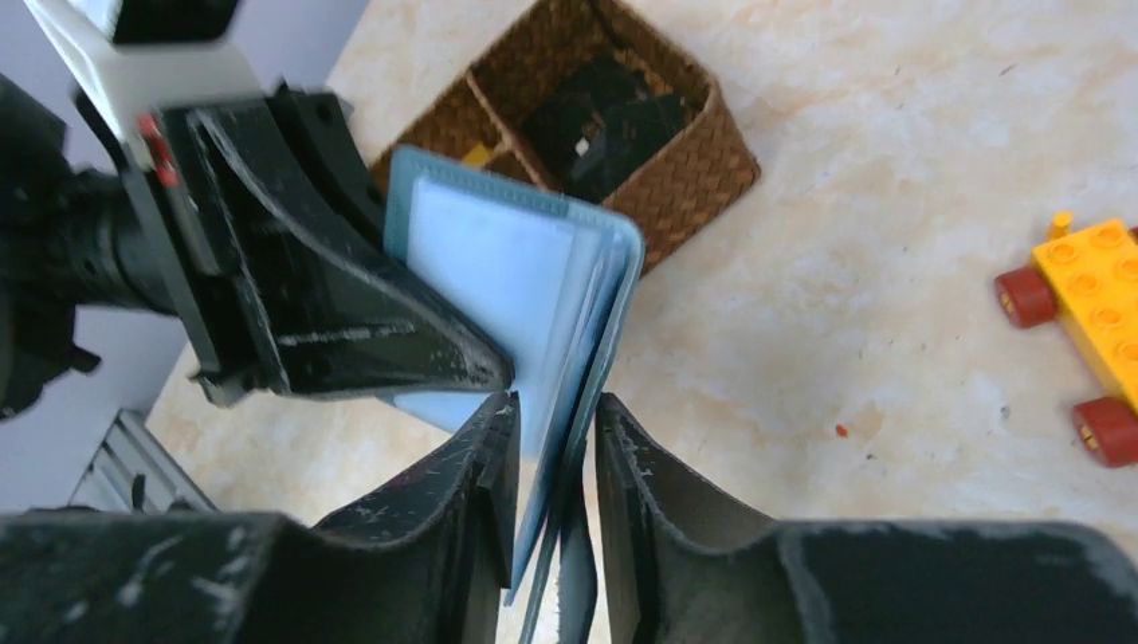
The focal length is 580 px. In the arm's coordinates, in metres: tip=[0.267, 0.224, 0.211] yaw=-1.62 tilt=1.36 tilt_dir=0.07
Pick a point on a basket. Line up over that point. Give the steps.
Basket: pixel (698, 161)
Where the gripper would land: (746, 509)
Error right in the picture ≈ 0.014 m (measured in the arm's xy plane; from this camera angle, the point appears left of the landing spot)
Error up in the picture ≈ 0.176 m
Picture right, in the arm's axes = (cos(yaw), sin(yaw)) = (cos(-1.62), sin(-1.62)) = (-0.049, -0.999)
Picture up, in the arm's axes = (-sin(yaw), cos(yaw)) = (0.999, -0.049)
Move = error right × picture right + error up × picture up = 0.014 × (-0.049, -0.999) + 0.176 × (0.999, -0.049) = (0.175, -0.023) m
Goal = tip + move = (0.267, 0.224) + (0.175, -0.023) = (0.442, 0.201) m
Length of the move = √(0.175² + (-0.023)²) = 0.177 m
Lined up before the move (within 0.02 m)? 0.177 ≥ 0.02, so no
